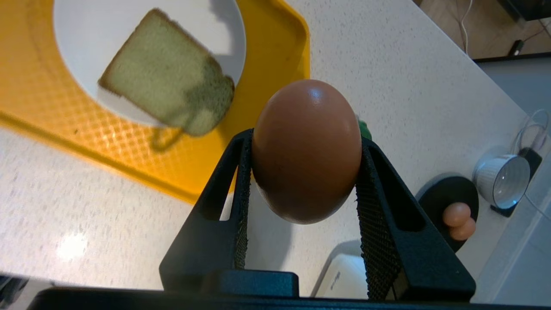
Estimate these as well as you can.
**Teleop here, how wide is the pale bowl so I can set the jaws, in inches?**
4.5 inches

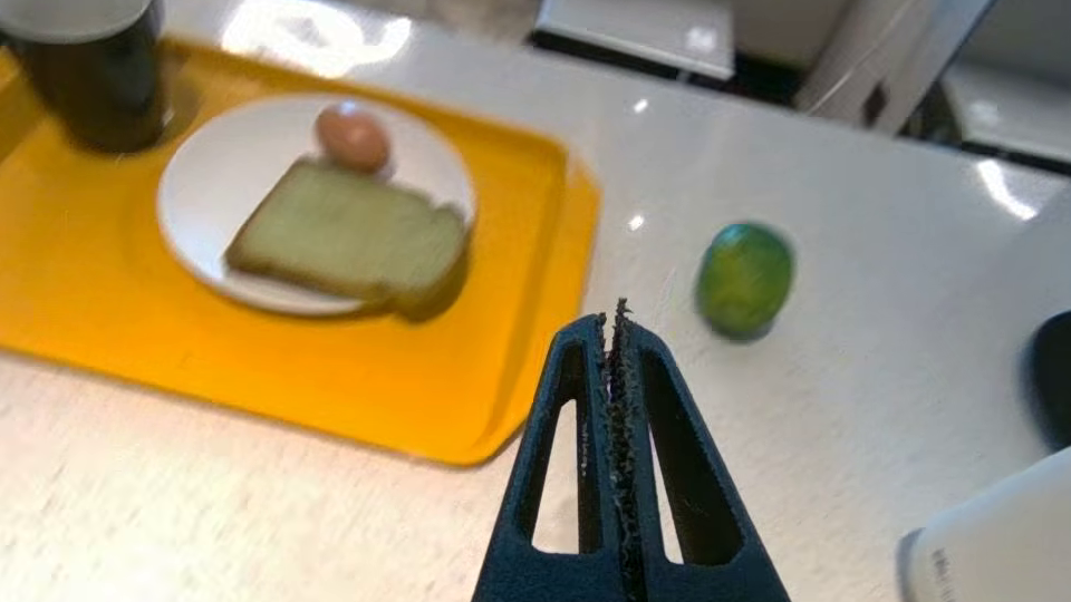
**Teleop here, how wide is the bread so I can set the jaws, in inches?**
5.5 inches

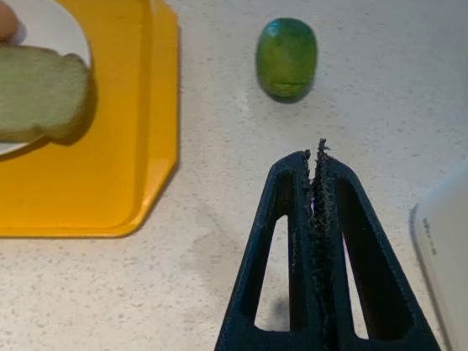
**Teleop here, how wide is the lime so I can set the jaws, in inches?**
2.4 inches

